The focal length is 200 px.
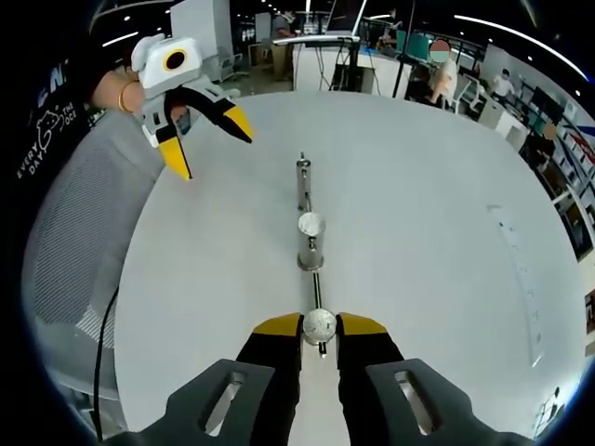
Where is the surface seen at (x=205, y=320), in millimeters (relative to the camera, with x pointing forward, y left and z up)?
(154, 99, -90)

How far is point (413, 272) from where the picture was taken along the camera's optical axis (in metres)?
0.182

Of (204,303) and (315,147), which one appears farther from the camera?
(315,147)

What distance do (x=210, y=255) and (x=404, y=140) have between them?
37.5 cm

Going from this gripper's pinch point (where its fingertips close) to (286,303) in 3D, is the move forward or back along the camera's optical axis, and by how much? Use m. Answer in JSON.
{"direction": "forward", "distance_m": 0.042}

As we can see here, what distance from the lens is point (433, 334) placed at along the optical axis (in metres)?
0.144

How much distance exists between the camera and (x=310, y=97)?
43.0cm

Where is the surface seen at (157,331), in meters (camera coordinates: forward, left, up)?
(0.139, 0.161, -0.111)

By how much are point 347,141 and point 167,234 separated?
1.006 ft

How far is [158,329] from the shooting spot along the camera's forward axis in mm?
140

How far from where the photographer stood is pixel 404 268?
185 millimetres

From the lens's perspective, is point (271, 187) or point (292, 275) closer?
point (292, 275)

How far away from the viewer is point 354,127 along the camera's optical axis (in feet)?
1.105

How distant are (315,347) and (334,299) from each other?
0.048 metres

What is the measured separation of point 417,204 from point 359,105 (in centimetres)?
32.2

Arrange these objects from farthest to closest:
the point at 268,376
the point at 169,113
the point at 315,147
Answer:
the point at 315,147 → the point at 169,113 → the point at 268,376

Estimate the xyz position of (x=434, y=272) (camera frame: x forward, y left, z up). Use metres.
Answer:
(0.181, -0.137, -0.051)

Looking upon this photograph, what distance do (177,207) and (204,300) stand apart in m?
0.143

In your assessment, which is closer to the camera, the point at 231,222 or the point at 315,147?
the point at 231,222

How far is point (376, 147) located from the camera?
11.88 inches

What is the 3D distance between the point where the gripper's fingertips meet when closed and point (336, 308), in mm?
46

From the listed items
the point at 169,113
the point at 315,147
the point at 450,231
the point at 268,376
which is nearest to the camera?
the point at 268,376

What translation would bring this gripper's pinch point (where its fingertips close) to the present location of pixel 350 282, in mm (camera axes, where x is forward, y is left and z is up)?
(53, -35, 9)

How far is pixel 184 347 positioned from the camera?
0.444ft

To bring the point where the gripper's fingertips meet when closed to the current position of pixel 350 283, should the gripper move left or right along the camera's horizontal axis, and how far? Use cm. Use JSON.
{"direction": "right", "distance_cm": 3.5}

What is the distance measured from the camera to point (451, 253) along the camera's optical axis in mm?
193

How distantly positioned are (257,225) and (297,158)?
0.125 meters
